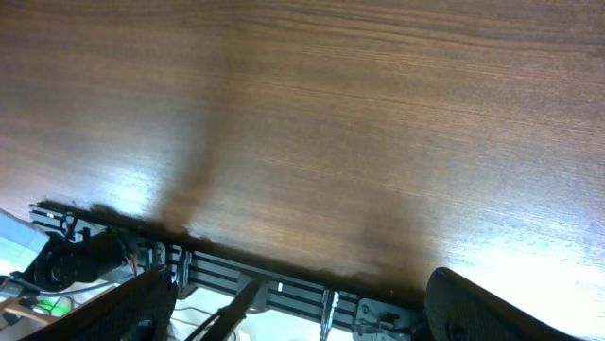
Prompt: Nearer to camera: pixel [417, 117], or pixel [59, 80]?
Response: pixel [417, 117]

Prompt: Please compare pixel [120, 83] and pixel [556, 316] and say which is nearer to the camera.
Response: pixel [556, 316]

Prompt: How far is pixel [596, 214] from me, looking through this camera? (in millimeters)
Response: 333

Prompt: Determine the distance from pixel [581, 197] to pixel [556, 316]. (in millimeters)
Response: 147

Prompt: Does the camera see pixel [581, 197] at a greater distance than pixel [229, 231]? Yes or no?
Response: no

